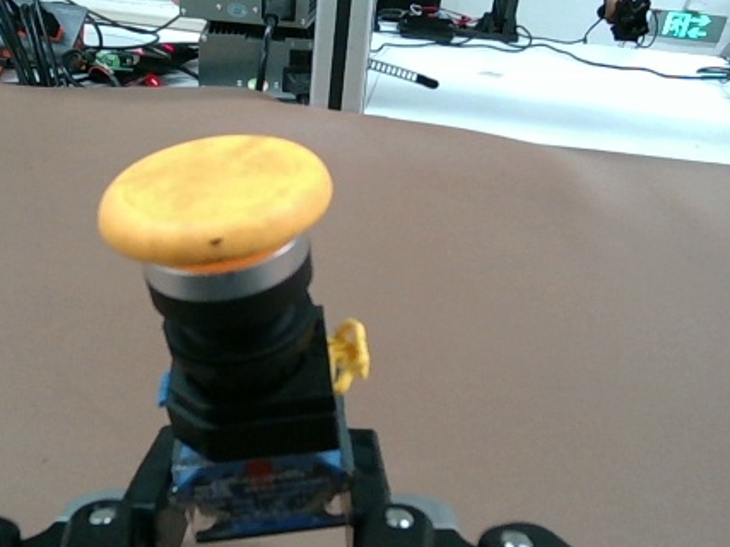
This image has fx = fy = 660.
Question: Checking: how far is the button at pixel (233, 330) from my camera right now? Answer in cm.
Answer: The depth is 10.6cm.

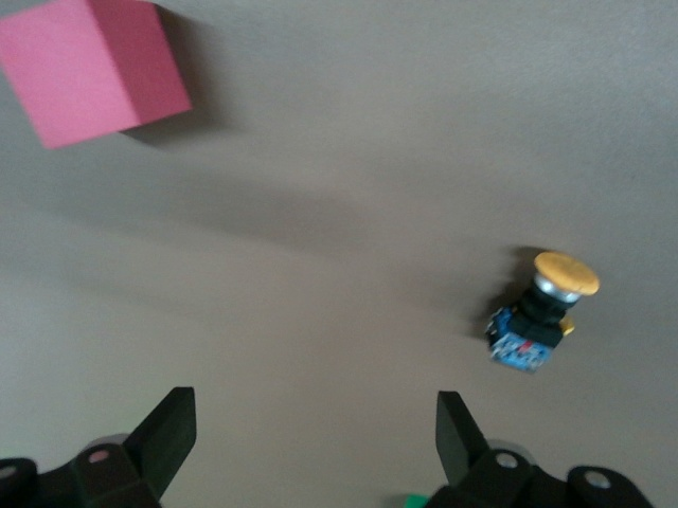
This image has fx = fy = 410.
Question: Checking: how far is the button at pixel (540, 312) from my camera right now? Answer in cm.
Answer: The depth is 25.7cm.

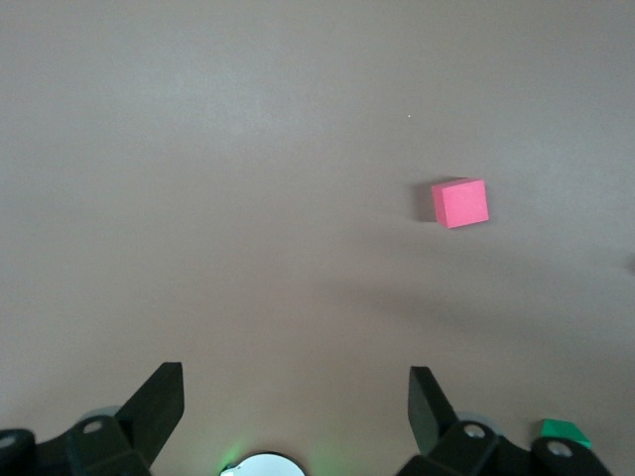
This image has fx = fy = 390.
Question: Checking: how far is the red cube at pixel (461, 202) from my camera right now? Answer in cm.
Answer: The depth is 54.6cm.

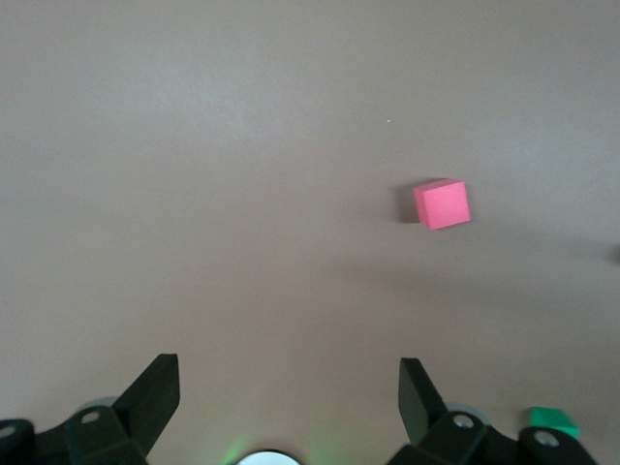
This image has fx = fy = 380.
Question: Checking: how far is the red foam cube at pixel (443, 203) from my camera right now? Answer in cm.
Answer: The depth is 54.5cm.

